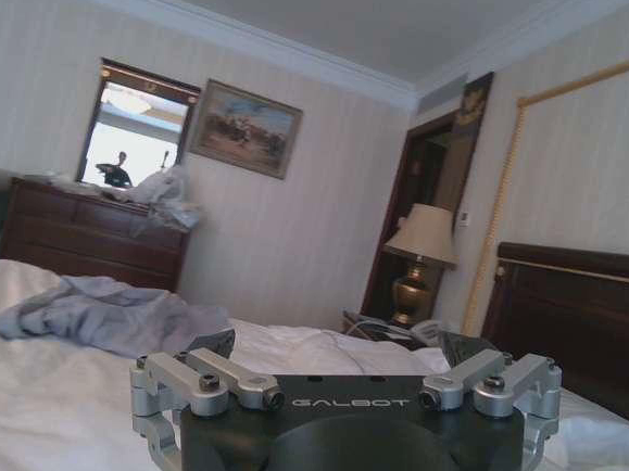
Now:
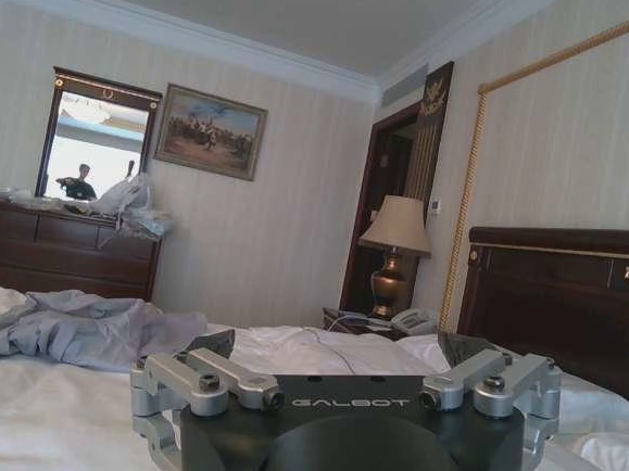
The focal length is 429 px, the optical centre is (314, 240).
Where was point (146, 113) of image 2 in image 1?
[184, 106]
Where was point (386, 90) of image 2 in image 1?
[422, 97]
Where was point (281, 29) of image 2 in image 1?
[322, 31]
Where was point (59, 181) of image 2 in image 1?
[98, 167]
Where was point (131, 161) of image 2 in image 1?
[167, 151]
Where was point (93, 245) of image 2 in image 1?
[127, 233]
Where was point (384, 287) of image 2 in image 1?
[406, 295]
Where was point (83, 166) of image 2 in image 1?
[121, 154]
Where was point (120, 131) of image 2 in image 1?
[158, 122]
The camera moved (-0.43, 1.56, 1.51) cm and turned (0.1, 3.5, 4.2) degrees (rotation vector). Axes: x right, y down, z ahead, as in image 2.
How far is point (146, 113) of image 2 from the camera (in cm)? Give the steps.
Same point in image 1: (184, 106)
Lens distortion: small
Corrected for the turn = (184, 106) rotated by (-0.1, -3.5, -4.2) degrees = (145, 115)
Parallax in y = 115 - 113 = 2 px, too small to triangulate
Depth: about 312.5 cm
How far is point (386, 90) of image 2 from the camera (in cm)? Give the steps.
Same point in image 1: (422, 97)
Lens distortion: small
Corrected for the turn = (422, 97) rotated by (-0.1, -3.5, -4.2) degrees = (384, 93)
Parallax in y = 93 - 90 = 3 px, too small to triangulate
Depth: about 347.7 cm
